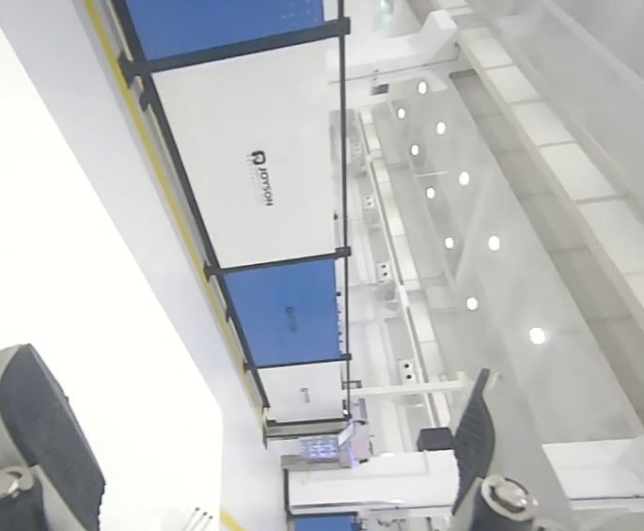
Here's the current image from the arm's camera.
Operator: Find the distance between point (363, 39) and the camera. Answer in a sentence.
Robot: In this image, the depth of point (363, 39) is roughly 5.02 metres.
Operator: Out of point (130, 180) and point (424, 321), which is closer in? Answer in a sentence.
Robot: Comparing point (130, 180) with point (424, 321), the nearer to the camera is point (130, 180).
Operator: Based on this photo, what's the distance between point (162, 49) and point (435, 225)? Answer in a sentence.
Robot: Going straight from point (162, 49) to point (435, 225) covers 4.38 metres.
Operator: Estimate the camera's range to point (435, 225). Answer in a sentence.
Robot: The distance from the camera to point (435, 225) is 5.61 metres.
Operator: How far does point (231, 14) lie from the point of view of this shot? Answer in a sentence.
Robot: The camera is separated from point (231, 14) by 1.68 metres.
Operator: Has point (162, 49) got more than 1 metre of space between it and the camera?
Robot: Yep.
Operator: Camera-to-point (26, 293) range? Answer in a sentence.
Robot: The depth of point (26, 293) is 0.32 metres.
